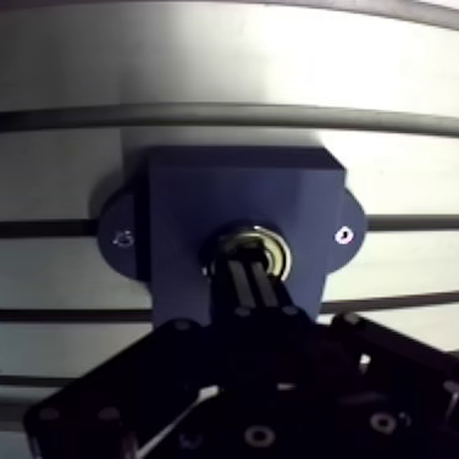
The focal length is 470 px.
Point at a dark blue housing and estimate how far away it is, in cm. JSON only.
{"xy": [245, 197], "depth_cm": 17.1}
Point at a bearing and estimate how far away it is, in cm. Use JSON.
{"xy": [271, 248], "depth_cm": 17.5}
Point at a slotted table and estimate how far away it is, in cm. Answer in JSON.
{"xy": [453, 147], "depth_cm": 18.6}
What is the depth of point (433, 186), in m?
0.196
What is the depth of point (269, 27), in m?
0.162
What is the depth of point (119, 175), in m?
0.192
